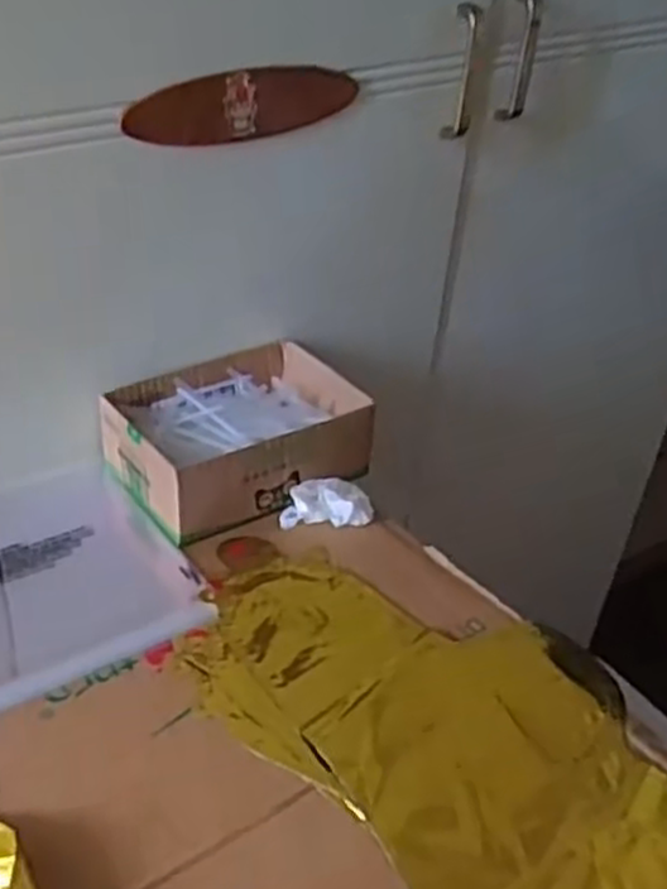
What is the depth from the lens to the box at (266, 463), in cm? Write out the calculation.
Edge pixels: (116, 477), (367, 394)
Physical size across the view ≈ 21.1 cm
Size in pixels = √((367 − 116)² + (477 − 394)²) = 264 px
Focal length ≈ 920 px
Distance from the camera = focal length × physical size / size in pixels = 920 × 21.1 / 264 = 73.5 cm
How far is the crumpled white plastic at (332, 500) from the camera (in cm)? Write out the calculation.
Edge pixels: (279, 515), (374, 512)
Physical size across the view ≈ 7.2 cm
Size in pixels = √((374 − 279)² + (515 − 512)²) = 95 px
Distance from the camera = focal length × physical size / size in pixels = 920 × 7.2 / 95 = 69.7 cm
